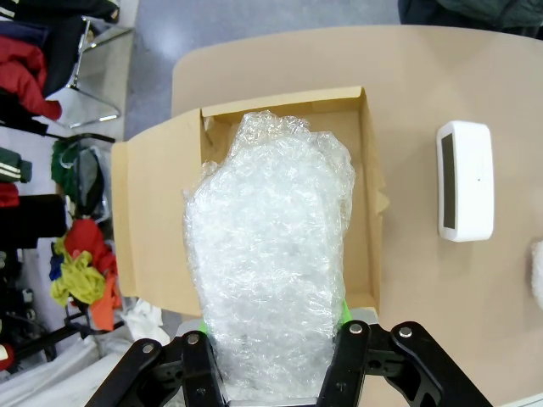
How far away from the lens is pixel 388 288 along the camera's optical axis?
0.376m

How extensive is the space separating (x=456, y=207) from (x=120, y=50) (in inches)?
74.79

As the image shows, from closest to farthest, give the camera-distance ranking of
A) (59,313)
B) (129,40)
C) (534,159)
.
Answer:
(534,159) < (129,40) < (59,313)

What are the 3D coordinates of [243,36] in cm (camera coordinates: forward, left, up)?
(135.1, 14.7, 84.2)

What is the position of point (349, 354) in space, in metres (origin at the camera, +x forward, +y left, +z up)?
(0.090, -0.025, -0.047)

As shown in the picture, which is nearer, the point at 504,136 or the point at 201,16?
the point at 504,136

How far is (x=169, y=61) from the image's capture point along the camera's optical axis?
1443mm

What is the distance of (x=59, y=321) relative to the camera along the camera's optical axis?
1629 millimetres

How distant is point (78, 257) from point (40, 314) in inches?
40.98

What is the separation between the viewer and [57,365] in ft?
3.899

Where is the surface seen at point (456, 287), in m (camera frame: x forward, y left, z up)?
(0.355, -0.245, -0.107)

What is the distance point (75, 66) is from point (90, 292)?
1.098m

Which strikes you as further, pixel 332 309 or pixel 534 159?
pixel 534 159

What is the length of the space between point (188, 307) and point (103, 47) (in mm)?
1920

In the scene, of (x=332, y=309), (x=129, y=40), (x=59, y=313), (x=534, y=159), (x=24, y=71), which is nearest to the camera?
(x=332, y=309)

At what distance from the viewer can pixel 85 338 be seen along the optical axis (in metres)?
1.515

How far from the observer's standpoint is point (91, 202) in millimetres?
1382

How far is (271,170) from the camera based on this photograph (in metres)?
0.101

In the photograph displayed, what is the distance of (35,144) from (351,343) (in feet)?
7.918

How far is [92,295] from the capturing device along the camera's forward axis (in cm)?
126.0

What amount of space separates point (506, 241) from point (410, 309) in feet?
0.553

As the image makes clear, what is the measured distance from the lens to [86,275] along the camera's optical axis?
4.056 ft

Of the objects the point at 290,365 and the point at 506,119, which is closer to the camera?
the point at 290,365
